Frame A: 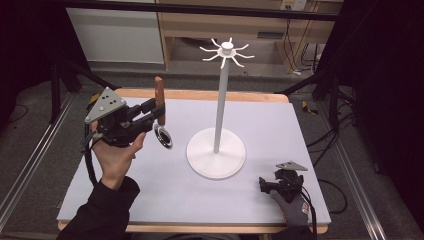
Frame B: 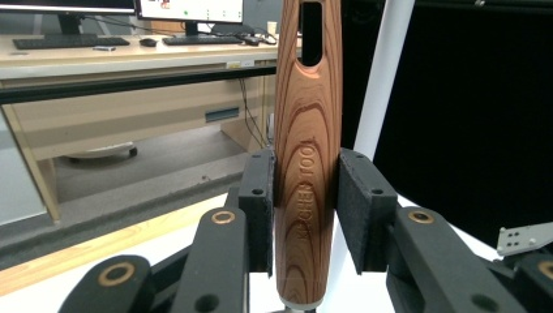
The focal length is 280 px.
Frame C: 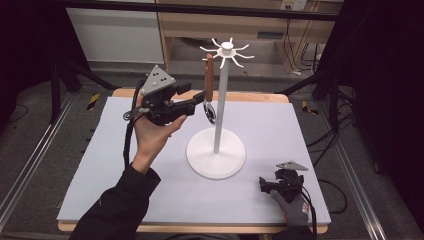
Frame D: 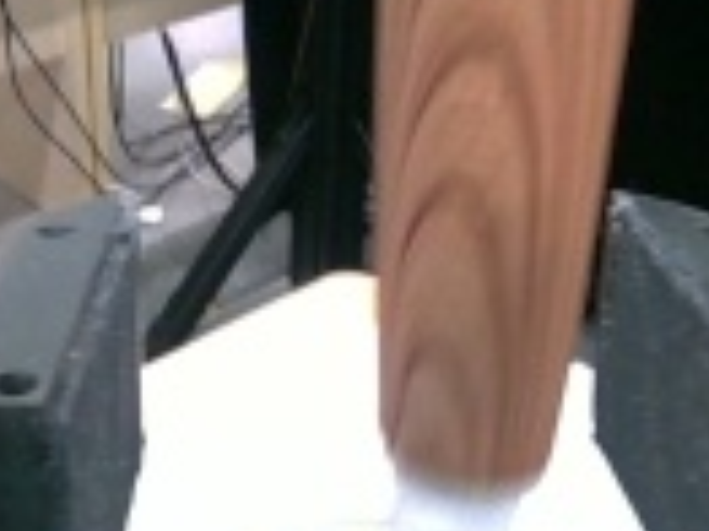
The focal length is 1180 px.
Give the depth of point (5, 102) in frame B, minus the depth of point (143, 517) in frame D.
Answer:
0.283 meters.
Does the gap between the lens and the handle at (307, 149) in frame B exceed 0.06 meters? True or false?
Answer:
True.
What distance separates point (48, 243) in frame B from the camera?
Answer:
Around 1.210 meters.
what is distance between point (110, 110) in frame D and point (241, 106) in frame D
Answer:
Around 0.408 meters.
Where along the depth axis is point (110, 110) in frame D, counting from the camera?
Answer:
Around 1.714 meters.
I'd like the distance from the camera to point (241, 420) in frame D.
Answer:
Around 0.591 meters.
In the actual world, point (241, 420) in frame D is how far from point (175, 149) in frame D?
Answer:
Around 1.469 meters.
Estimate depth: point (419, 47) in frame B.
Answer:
Around 1.077 meters.
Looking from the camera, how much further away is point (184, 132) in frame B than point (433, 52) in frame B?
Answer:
Around 1.145 meters.
